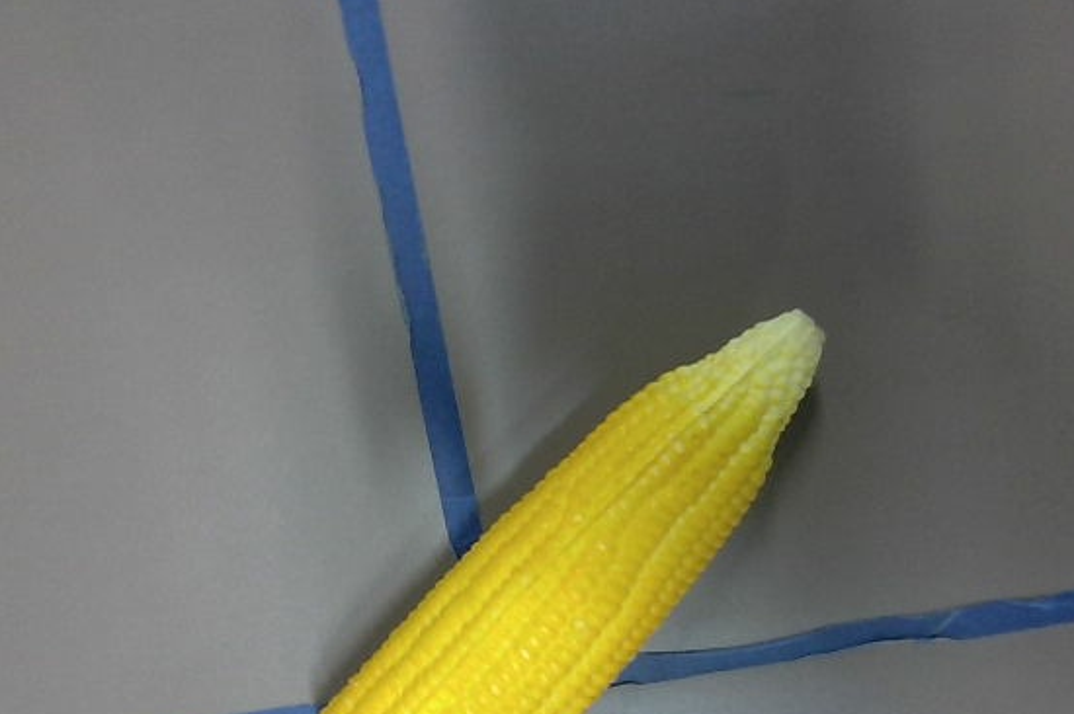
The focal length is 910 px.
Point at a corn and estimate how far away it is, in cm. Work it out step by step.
Location: (481, 681)
Edge pixels: (500, 520), (640, 647)
Apparent span = √((640 − 500)² + (647 − 520)²) = 189 px
Actual span ≈ 4.8 cm
Depth = focal length × actual span / apparent span = 910 × 4.8 / 189 = 23.1 cm
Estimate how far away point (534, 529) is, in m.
0.225
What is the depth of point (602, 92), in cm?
23.9
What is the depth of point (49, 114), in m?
0.237
